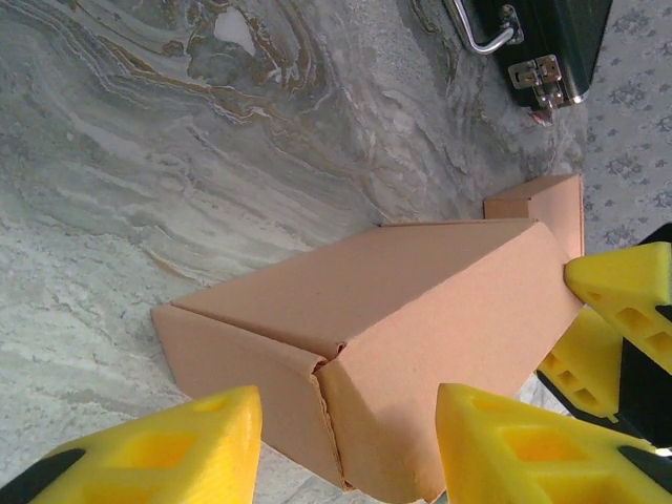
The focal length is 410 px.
the surface at x=404, y=261 or the surface at x=508, y=340 nearer to camera
the surface at x=508, y=340
The surface at x=292, y=296 — depth?
0.153 m
What's the z-distance of the surface at x=519, y=101 from the camera?
0.405 m
Which is closer to where the photo was taken from, the surface at x=51, y=295 or the surface at x=206, y=222?
the surface at x=51, y=295
What's the straight distance from the surface at x=292, y=296 over to the surface at x=519, y=101?
0.359 m
